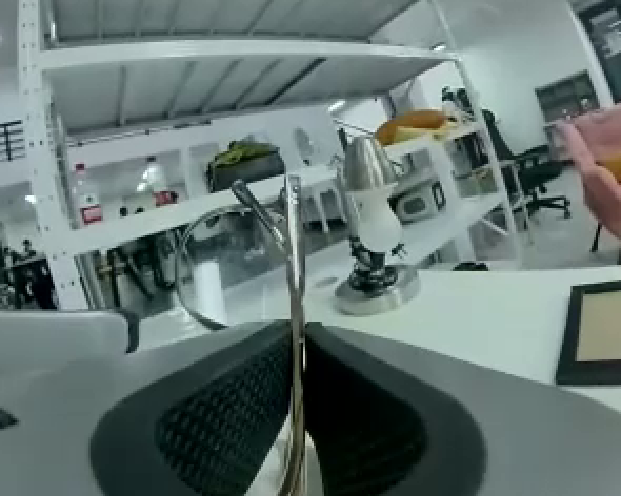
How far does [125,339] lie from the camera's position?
0.150 metres

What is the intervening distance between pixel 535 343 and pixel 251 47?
93.1 centimetres

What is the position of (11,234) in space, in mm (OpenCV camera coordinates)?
(-5432, 95, 4579)

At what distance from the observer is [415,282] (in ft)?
1.692

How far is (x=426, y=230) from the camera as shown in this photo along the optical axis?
1.392m

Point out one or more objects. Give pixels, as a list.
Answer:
- thin wire-framed glasses [291,253]

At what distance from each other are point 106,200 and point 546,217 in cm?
655.9

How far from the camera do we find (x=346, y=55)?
3.257 ft

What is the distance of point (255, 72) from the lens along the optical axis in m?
1.016

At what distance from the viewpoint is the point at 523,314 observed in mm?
350

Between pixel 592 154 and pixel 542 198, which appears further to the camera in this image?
pixel 542 198

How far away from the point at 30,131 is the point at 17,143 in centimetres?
661.9

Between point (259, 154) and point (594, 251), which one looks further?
point (594, 251)

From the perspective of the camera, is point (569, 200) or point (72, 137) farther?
point (569, 200)

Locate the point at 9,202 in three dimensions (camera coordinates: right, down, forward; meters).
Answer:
(-5.578, -0.481, 4.545)

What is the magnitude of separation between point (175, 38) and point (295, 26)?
658 mm

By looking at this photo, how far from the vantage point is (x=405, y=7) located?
149.6 centimetres

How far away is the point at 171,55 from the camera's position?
656 mm
